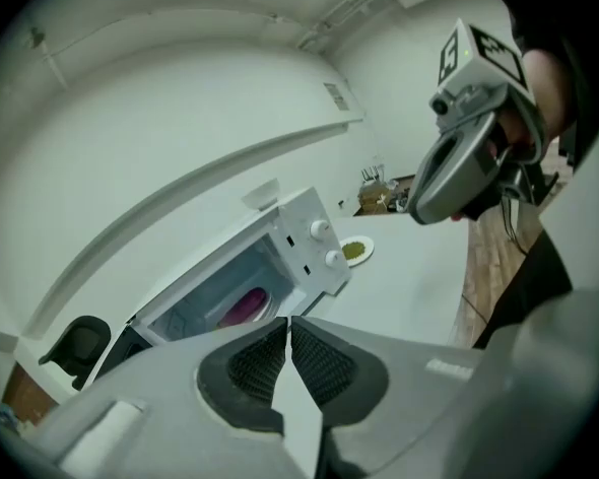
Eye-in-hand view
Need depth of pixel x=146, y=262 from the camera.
I'd estimate 868 mm.
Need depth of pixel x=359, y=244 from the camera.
I'd estimate 499 mm.
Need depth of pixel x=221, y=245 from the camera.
I'd estimate 241 mm.
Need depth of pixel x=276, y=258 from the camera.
I'd estimate 348 mm.
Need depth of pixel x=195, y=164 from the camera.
I'd estimate 970 mm.
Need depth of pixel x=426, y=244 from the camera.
I'd estimate 358 mm.
